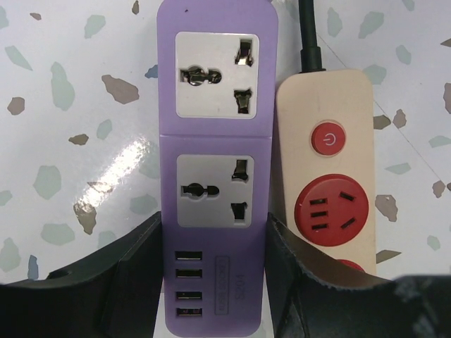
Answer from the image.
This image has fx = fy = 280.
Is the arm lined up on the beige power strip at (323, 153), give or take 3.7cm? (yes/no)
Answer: no
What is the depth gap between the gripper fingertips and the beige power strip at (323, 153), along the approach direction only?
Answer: about 1.0cm
